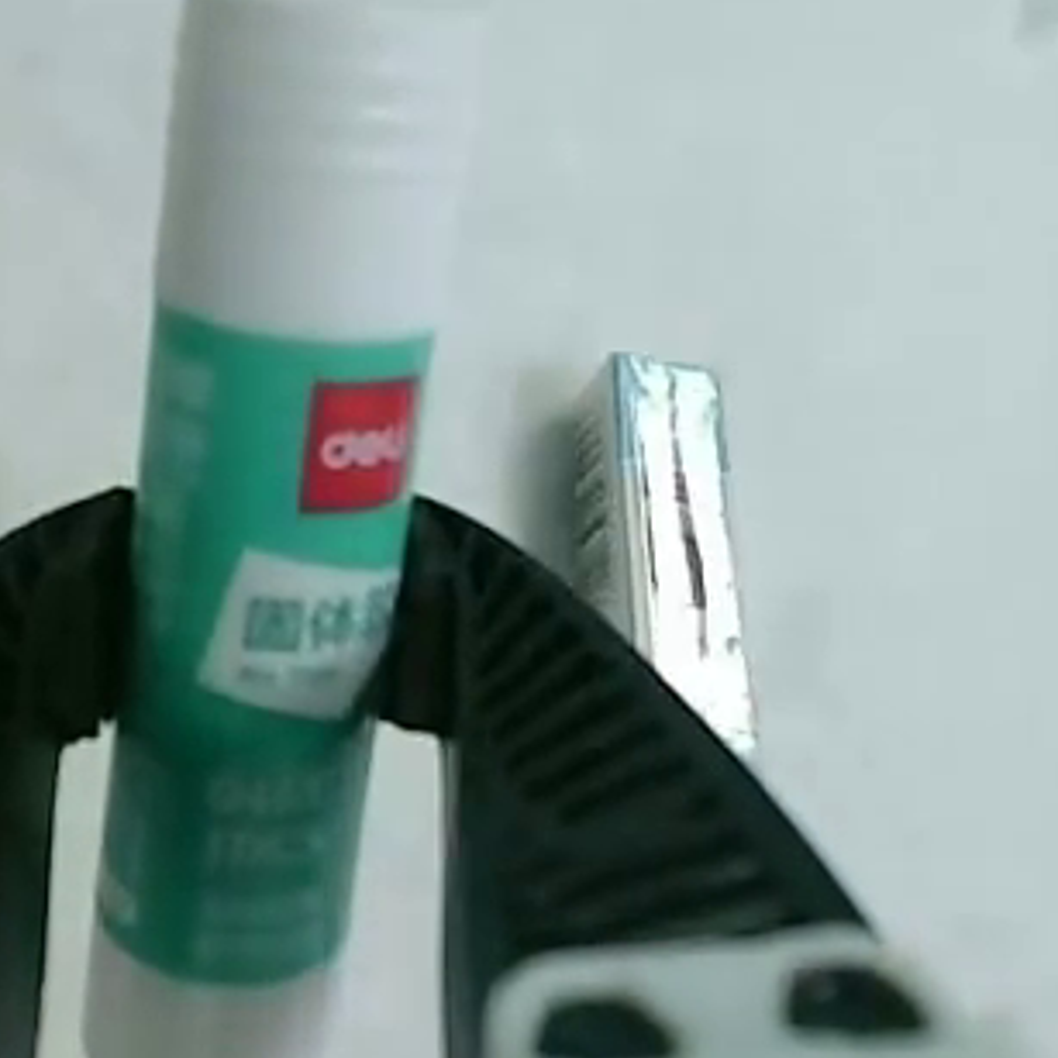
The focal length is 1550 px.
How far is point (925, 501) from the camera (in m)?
0.232
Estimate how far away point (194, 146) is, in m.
0.116
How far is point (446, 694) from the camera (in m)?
0.118
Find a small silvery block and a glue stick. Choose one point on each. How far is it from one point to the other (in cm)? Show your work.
Small silvery block: pixel (670, 535), depth ≈ 19.9 cm
Glue stick: pixel (284, 618), depth ≈ 11.8 cm
Gap across the image ≈ 4.6 cm
Depth gap = 19.9 - 11.8 = 8.1 cm
Distance = √(gap across the image² + depth gap²) = √(4.6² + 8.1²) = 9.3 cm
